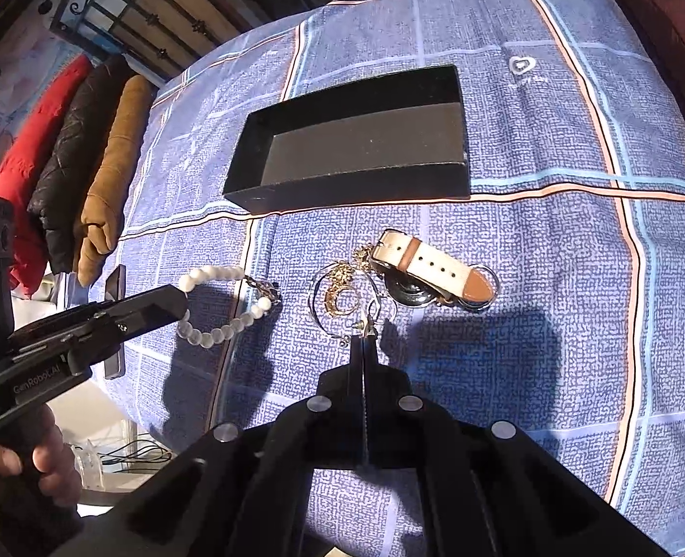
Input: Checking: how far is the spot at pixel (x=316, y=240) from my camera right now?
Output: 236 millimeters from the camera.
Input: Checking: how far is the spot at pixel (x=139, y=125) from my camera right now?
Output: 464 millimeters from the camera.
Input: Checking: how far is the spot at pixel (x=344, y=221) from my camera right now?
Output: 231 millimeters from the camera.
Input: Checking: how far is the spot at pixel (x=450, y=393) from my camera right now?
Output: 164 millimeters from the camera.
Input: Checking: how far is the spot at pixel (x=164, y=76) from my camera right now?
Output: 812 millimeters from the camera.
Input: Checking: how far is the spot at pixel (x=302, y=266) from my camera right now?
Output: 235 millimeters from the camera.
